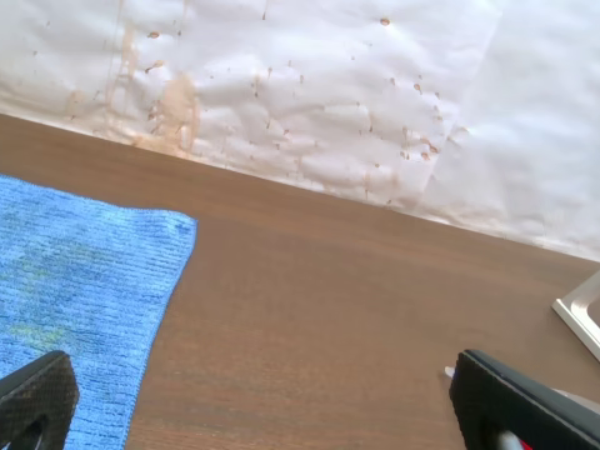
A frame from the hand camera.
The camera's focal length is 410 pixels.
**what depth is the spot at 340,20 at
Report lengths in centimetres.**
around 53.2 centimetres

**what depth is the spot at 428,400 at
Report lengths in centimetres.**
around 34.0 centimetres

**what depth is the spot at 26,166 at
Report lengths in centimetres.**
around 44.1 centimetres

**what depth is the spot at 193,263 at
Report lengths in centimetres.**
around 39.2 centimetres

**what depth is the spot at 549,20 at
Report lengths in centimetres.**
around 55.7 centimetres

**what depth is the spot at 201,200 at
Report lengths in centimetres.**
around 50.1 centimetres

